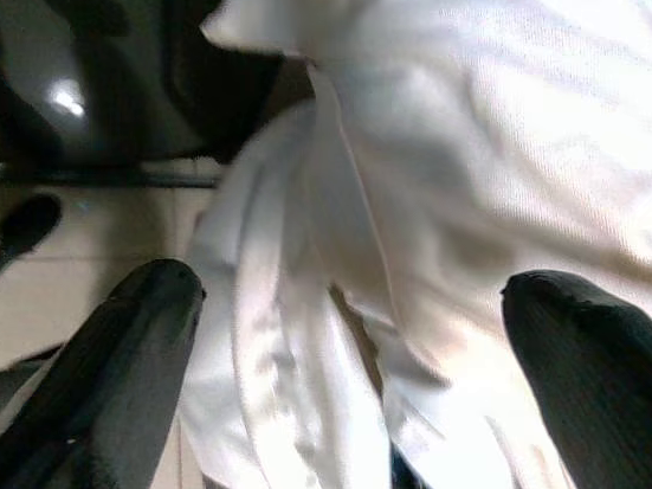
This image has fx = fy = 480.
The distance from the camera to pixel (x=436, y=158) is 6 inches.
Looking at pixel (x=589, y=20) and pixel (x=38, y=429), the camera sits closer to pixel (x=38, y=429).
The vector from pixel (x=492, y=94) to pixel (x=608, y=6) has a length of 2 inches.
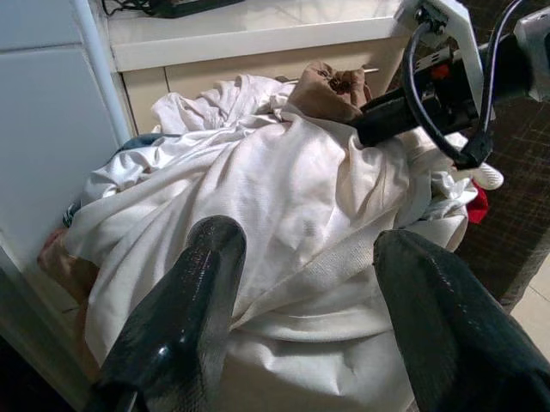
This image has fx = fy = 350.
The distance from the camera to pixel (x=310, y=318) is 11 inches.
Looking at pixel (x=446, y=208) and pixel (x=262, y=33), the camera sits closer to pixel (x=446, y=208).
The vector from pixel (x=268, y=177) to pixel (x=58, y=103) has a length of 7 inches.
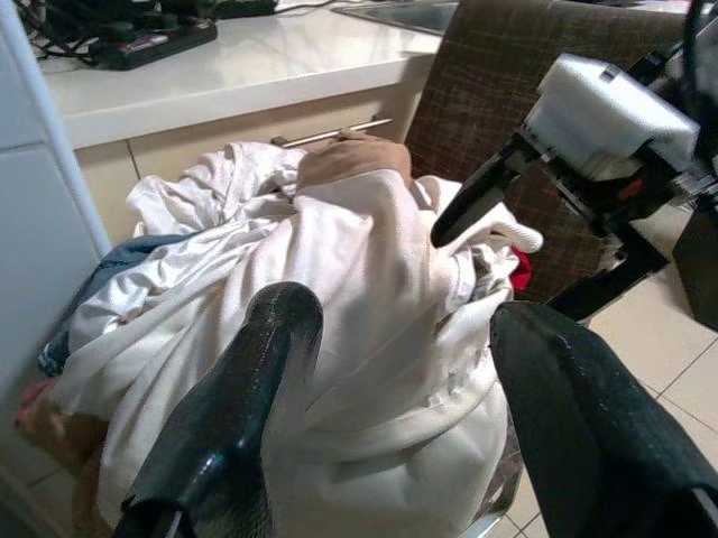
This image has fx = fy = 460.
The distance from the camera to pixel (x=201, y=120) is 22 inches.
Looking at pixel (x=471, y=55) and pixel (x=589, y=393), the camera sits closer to pixel (x=589, y=393).
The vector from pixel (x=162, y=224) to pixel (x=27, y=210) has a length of 5 inches.
